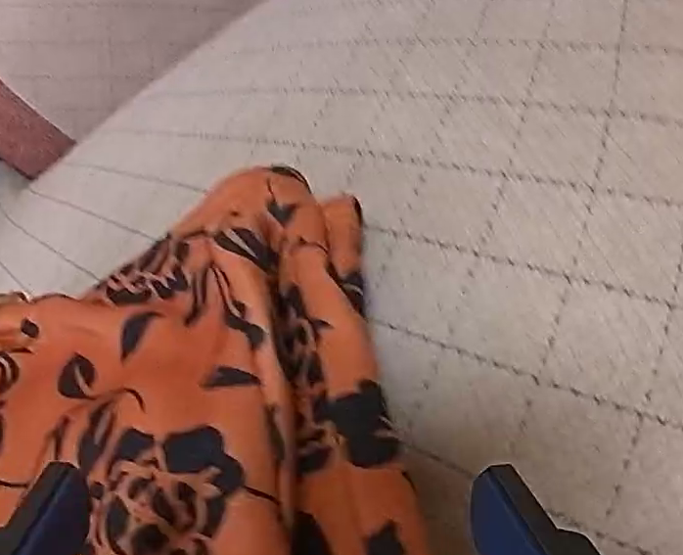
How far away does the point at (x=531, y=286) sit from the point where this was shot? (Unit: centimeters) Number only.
19.2
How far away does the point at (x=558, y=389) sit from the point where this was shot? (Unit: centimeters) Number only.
17.1
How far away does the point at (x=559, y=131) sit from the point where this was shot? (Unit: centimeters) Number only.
20.9
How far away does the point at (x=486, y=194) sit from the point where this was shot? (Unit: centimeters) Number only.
21.8
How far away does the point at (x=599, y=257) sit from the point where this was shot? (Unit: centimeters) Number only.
18.0
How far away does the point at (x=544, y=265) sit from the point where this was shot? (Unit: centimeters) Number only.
19.2
